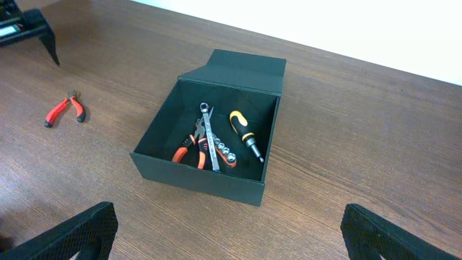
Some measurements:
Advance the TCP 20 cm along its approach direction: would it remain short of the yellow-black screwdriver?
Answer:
Yes
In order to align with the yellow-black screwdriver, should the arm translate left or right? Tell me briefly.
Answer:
Right, judging by the image.
